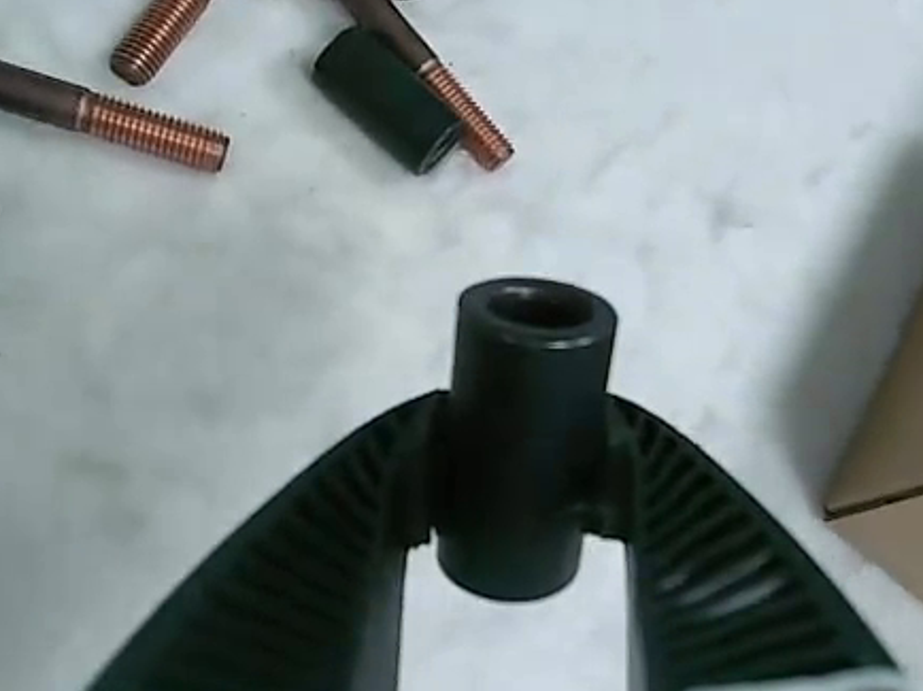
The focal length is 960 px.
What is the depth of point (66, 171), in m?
0.205
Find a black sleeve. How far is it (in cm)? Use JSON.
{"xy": [519, 500], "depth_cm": 11.6}
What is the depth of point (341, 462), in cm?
11.3
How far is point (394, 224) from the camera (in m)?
0.223
